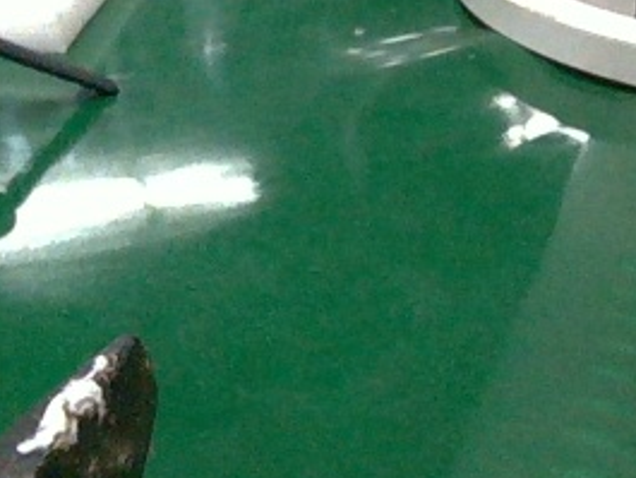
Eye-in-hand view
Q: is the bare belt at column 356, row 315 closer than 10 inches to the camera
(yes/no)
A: no
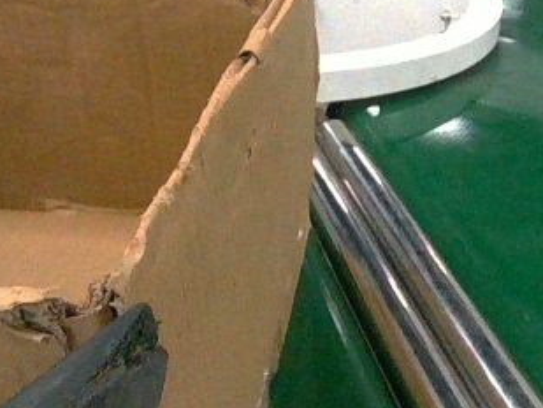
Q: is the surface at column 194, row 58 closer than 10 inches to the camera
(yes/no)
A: no
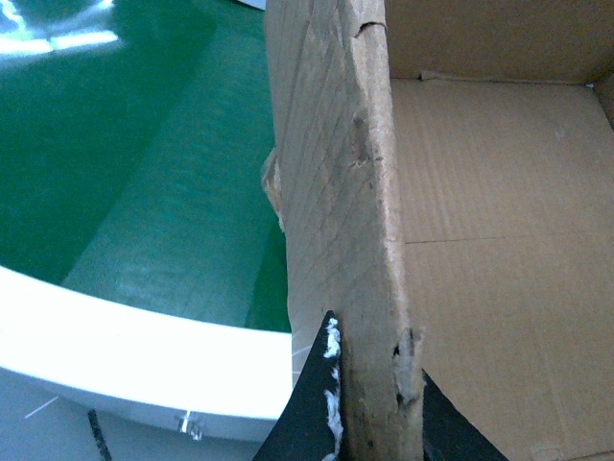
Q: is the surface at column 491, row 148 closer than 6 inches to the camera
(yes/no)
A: no
